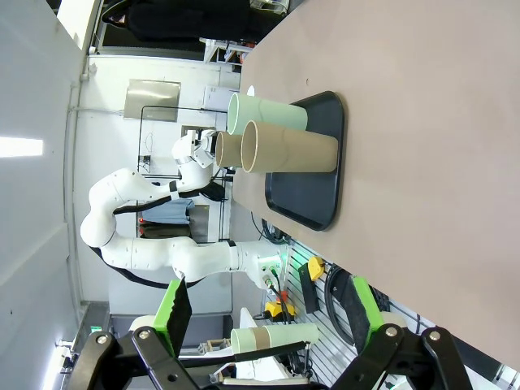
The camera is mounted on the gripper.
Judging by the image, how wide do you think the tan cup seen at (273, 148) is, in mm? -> 70 millimeters
